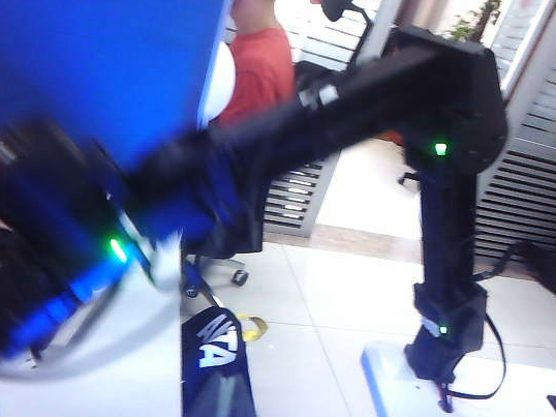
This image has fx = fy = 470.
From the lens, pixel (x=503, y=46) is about 2741 mm away.
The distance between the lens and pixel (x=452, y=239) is 480 mm.
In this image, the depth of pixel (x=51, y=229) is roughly 279 mm.
